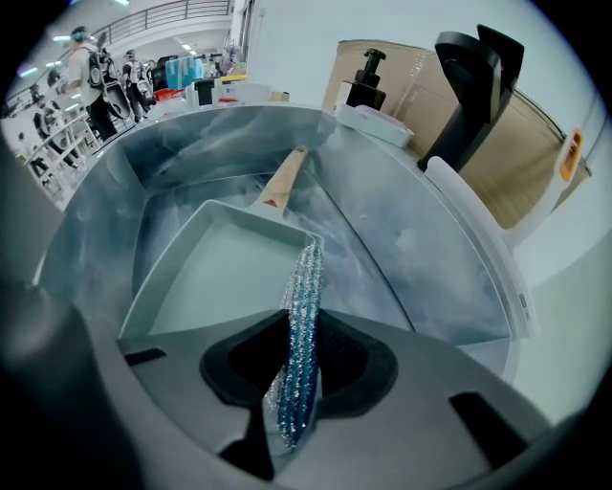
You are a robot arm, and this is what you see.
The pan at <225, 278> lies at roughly 15.4 centimeters from the camera.
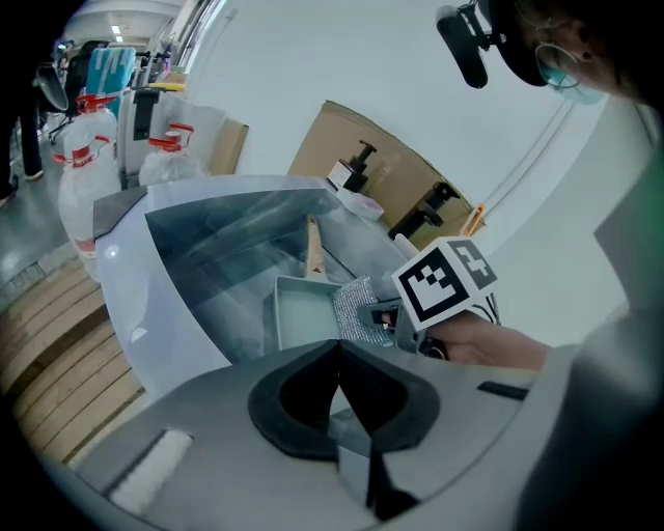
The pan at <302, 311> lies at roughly 26.0 centimeters from the camera.
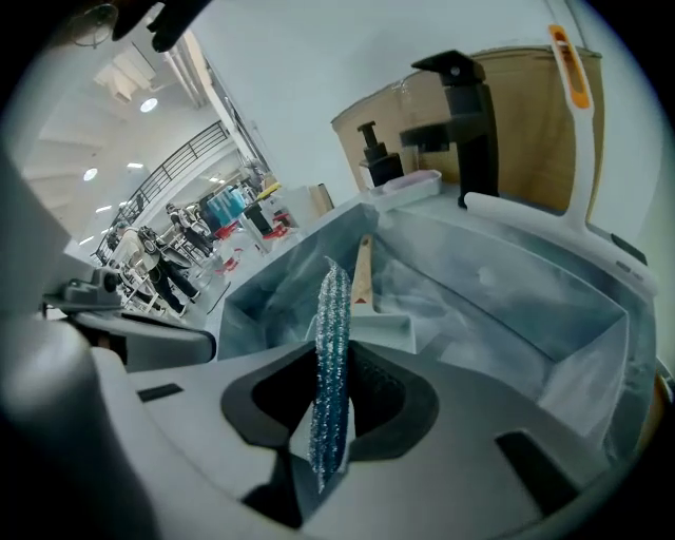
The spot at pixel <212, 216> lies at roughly 208.5 centimeters from the camera.
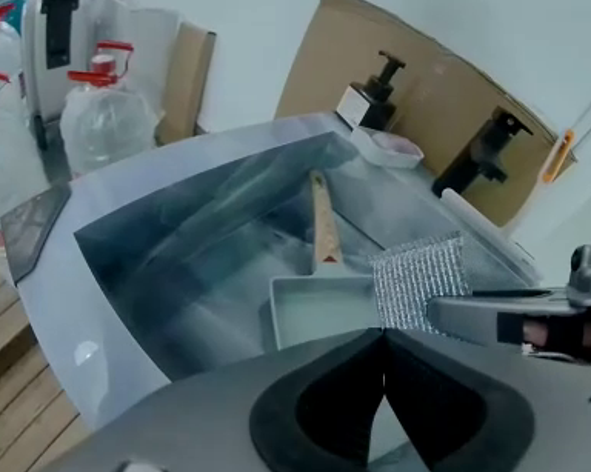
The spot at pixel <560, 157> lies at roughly 20.0 centimeters from the camera.
